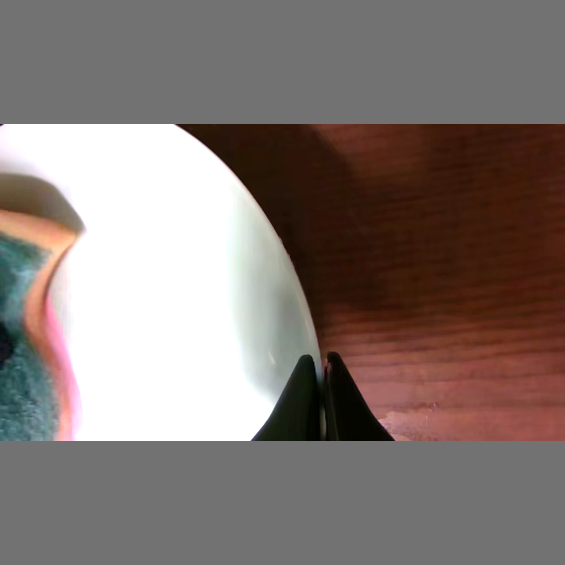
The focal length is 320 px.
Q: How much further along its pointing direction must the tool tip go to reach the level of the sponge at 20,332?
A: 0.031 metres.
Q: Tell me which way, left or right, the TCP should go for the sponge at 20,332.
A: Left.
